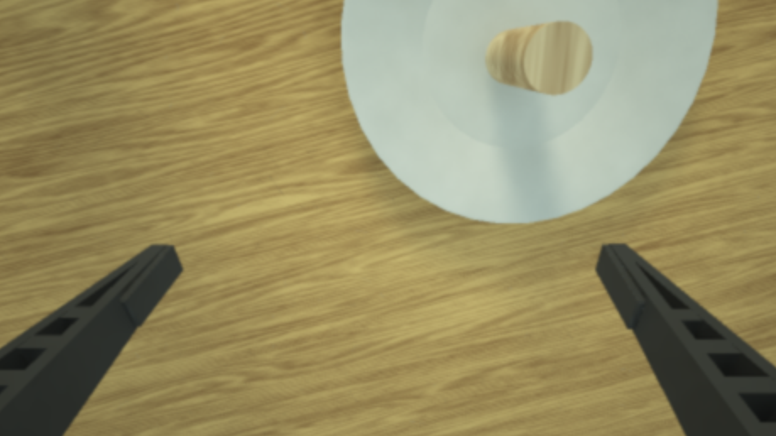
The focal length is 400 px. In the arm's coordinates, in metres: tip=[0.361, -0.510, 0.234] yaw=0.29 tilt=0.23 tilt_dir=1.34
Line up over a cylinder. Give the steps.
Cylinder: pixel (541, 58)
Spot straight below the gripper: (378, 142)
Error right in the image ≈ 0.074 m
Error up in the image ≈ 0.047 m
Image right, in the arm's axes = (cos(yaw), sin(yaw)) = (cos(0.29), sin(0.29)) = (0.958, 0.286)
Image up, in the arm's axes = (-sin(yaw), cos(yaw)) = (-0.286, 0.958)
Move = error right × image right + error up × image up = 0.074 × (0.958, 0.286) + 0.047 × (-0.286, 0.958) = (0.057, 0.066) m
New position = tip + move = (0.361, -0.510) + (0.057, 0.066) = (0.418, -0.444) m
Distance to move = √(0.057² + 0.066²) = 0.087 m
Lined up to begin with (within 0.02 m)? 0.087 ≥ 0.02, so no
